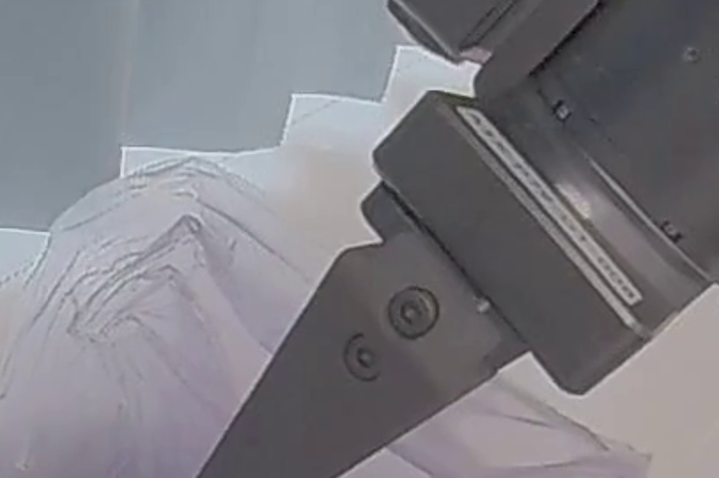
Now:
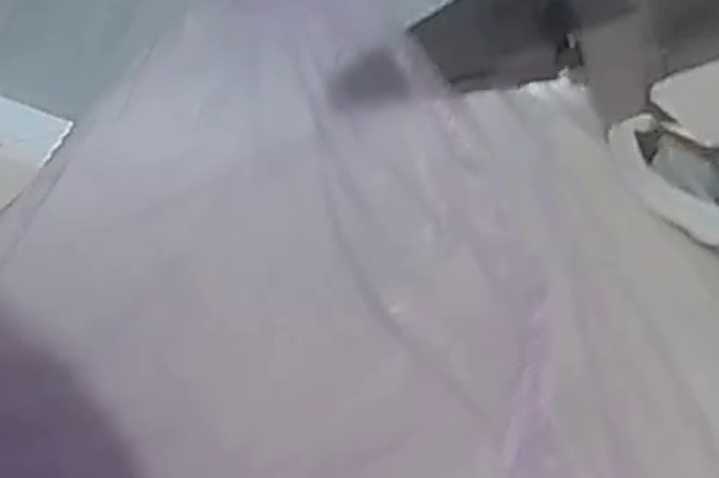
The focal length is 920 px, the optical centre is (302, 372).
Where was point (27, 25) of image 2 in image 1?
[155, 62]
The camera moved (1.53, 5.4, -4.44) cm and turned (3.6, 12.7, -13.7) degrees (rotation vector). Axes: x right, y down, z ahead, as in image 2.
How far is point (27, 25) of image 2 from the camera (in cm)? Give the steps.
Match in image 1: (155, 62)
Lens distortion: too large to triangulate
Estimated depth ≈ 70.0 cm
